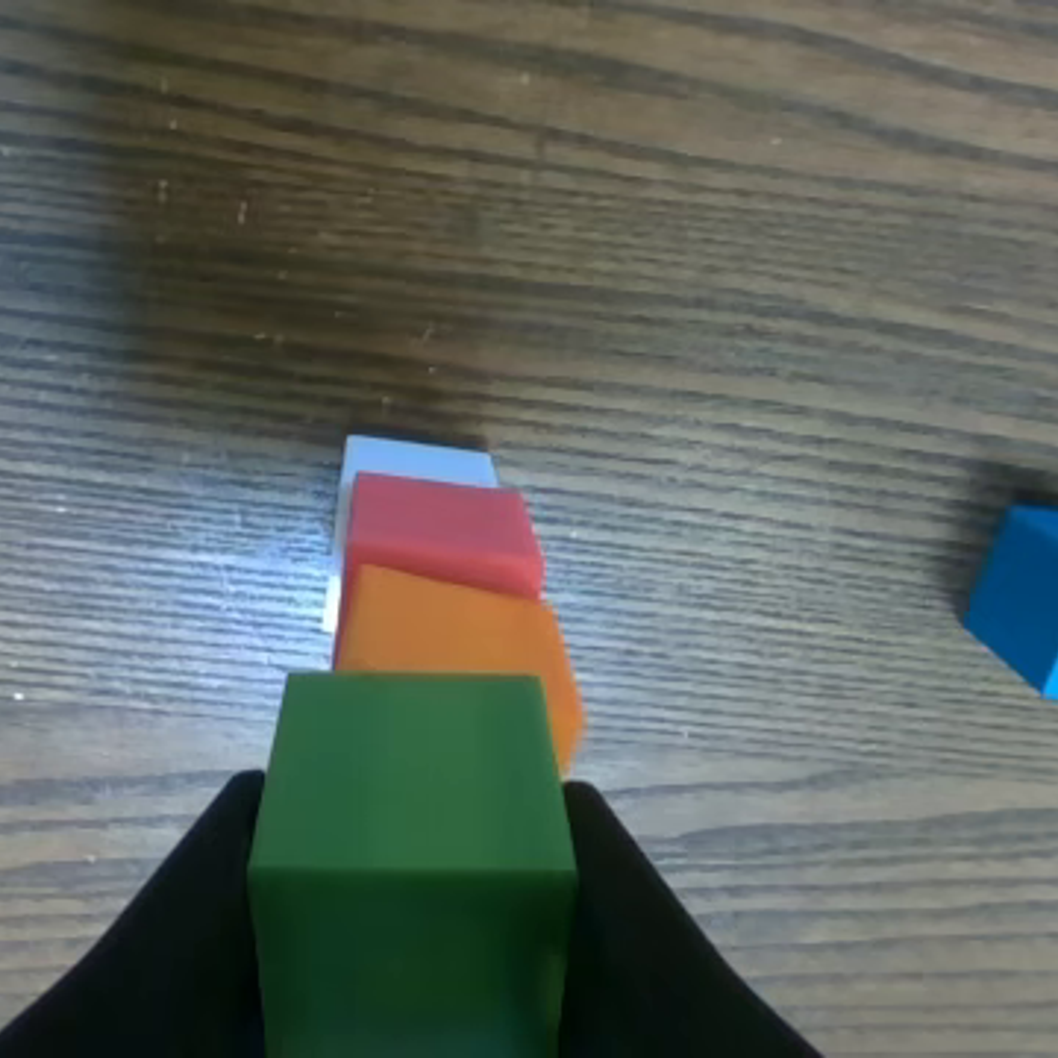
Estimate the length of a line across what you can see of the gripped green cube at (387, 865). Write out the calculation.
Real size ≈ 2.5 cm
Opposite edges: (251, 865), (574, 865)
Size in pixels = 574 - 251 = 323 px
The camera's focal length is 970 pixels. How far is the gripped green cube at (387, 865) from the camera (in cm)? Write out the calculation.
Distance = focal length · real size / size in pixels = 970 · 2.5 / 323 = 7.5 cm
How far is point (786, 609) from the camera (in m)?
0.185
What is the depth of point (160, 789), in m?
0.197
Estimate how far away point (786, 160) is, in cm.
15.4
